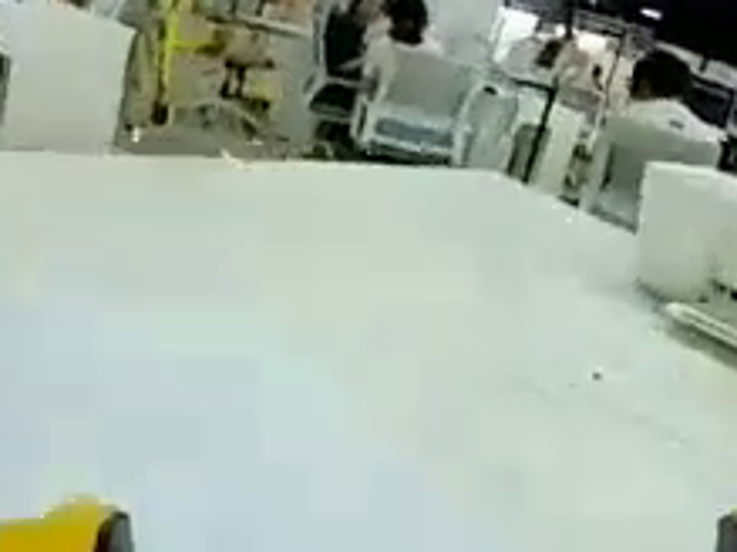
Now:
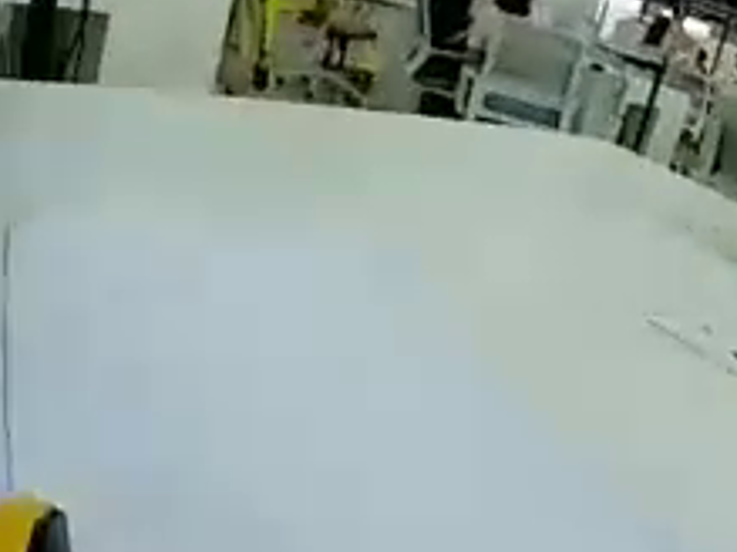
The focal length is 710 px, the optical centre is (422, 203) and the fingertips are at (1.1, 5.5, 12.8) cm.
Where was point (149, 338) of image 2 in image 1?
[102, 392]
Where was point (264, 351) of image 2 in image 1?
[196, 399]
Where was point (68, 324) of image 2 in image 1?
[35, 384]
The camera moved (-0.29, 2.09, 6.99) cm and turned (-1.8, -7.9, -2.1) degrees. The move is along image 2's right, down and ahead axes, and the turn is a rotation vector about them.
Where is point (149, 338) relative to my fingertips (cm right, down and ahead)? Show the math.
In image 1: (102, 392)
Lens distortion: too large to triangulate
Estimated depth ≈ 26.8 cm
Right of the camera ≈ -11.0 cm
Down from the camera ≈ 5.4 cm
Offset = (right, down, depth) - fingertips = (-11.0, 5.4, 26.8) - (1.1, 5.5, 12.8) = (-12.1, -0.1, 14.0) cm
Between the fingers? no
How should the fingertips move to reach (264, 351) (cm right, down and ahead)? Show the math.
In image 1: (196, 399)
Lens distortion: too large to triangulate
Estimated depth ≈ 28.7 cm
Right of the camera ≈ -6.6 cm
Down from the camera ≈ 6.2 cm
Offset = (right, down, depth) - fingertips = (-6.6, 6.2, 28.7) - (1.1, 5.5, 12.8) = (-7.7, 0.7, 15.9) cm
Between the fingers? no
